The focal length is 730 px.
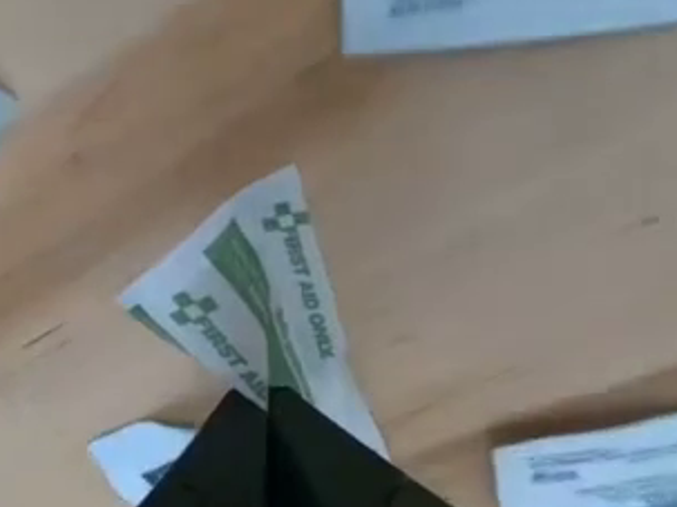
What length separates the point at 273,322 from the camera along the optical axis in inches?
4.88

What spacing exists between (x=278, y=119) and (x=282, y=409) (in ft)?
0.14

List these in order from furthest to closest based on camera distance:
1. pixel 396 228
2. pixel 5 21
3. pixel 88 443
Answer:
pixel 88 443, pixel 396 228, pixel 5 21

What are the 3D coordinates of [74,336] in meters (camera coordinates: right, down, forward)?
(-0.048, 0.015, 0.125)

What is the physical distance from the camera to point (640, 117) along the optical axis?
109 millimetres

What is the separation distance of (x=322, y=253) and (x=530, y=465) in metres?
0.06

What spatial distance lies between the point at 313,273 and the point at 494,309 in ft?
0.10

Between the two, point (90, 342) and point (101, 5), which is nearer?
point (101, 5)

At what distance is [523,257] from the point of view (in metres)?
0.12

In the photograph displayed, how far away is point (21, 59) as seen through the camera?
99 mm

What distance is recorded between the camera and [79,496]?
0.15 m

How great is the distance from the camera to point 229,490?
70 mm

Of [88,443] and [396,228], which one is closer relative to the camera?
[396,228]

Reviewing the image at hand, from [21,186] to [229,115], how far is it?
0.116ft

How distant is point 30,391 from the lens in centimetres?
13.2

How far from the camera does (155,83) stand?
0.333ft

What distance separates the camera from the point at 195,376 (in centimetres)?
13.1

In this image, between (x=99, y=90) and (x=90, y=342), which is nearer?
(x=99, y=90)

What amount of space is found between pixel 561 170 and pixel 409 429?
5.6 centimetres

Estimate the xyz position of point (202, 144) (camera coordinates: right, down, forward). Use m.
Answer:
(-0.020, -0.016, 0.107)

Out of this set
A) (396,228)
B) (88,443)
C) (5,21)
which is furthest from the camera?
(88,443)

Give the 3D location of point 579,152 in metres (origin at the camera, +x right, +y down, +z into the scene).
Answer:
(0.033, -0.014, 0.111)

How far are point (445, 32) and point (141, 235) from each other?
5.4 centimetres
